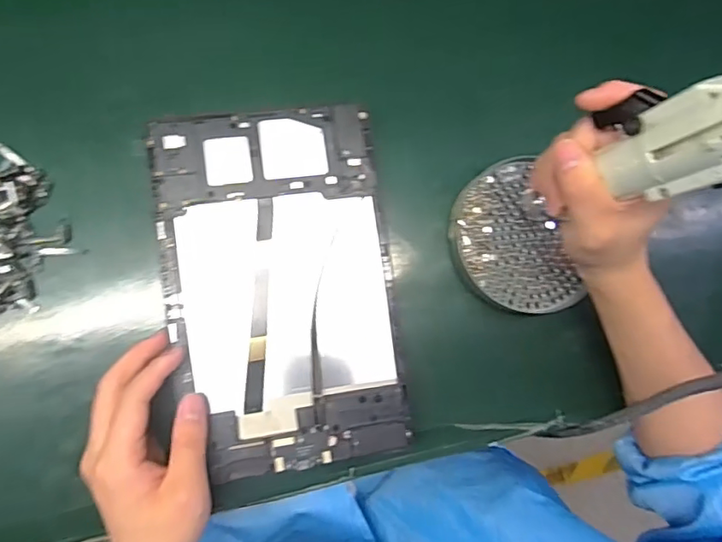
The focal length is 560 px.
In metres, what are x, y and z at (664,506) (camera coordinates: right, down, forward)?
(0.215, 0.167, 0.395)

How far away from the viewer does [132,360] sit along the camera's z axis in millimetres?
354

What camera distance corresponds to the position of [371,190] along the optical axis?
0.390 meters

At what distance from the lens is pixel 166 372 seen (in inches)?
13.72

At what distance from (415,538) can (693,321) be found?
0.903 ft

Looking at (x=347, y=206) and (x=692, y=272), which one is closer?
(x=347, y=206)

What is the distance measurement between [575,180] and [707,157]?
0.072 metres

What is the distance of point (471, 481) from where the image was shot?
423 mm

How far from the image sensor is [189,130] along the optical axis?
378mm

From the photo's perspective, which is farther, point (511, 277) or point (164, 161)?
point (511, 277)

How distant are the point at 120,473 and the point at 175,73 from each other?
1.058 ft

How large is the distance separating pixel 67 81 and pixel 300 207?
0.683 ft

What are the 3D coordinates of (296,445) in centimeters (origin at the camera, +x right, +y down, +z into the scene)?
(-4.2, 11.6, 36.8)

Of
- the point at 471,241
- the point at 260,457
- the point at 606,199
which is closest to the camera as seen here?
the point at 606,199

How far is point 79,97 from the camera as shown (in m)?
0.419

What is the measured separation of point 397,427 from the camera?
14.82 inches

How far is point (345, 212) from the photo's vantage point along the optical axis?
1.274 feet

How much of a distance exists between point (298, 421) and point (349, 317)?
77mm

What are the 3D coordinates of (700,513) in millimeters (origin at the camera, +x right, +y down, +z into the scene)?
(221, 158, 362)

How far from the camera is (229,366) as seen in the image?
369mm

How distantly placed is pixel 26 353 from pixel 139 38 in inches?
10.20

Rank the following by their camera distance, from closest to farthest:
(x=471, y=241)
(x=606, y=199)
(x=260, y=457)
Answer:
(x=606, y=199) < (x=260, y=457) < (x=471, y=241)
